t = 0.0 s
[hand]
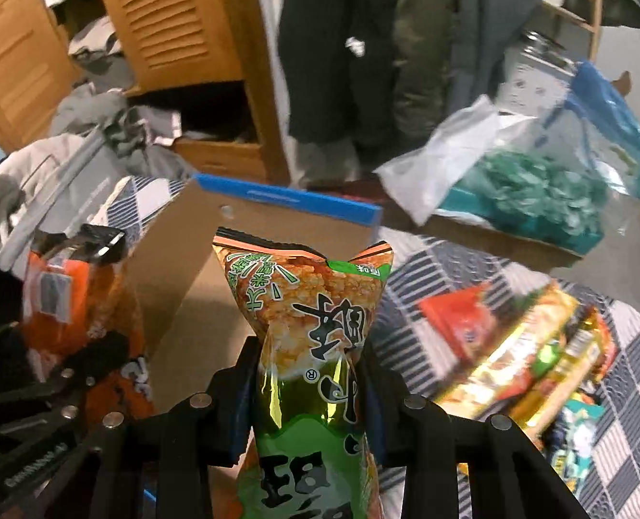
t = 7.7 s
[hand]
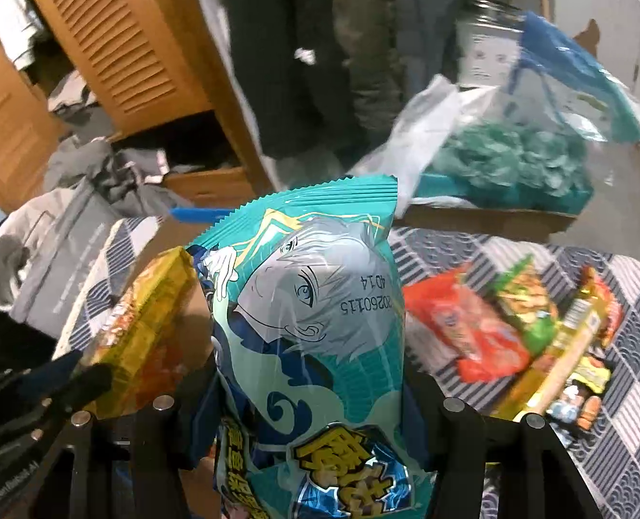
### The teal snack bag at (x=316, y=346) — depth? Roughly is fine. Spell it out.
nine centimetres

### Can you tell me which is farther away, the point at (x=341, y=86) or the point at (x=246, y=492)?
the point at (x=341, y=86)

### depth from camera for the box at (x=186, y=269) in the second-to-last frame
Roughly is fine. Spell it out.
thirty-five centimetres

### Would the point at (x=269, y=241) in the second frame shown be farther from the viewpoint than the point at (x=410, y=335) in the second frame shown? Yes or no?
no

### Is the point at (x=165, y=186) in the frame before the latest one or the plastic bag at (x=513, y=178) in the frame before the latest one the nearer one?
the plastic bag at (x=513, y=178) in the frame before the latest one

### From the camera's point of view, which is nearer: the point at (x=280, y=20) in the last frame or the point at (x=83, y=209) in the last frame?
the point at (x=280, y=20) in the last frame

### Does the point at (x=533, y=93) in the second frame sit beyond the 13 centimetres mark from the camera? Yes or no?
yes

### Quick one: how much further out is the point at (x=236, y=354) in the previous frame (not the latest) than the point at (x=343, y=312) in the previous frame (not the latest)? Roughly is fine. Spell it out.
twenty centimetres

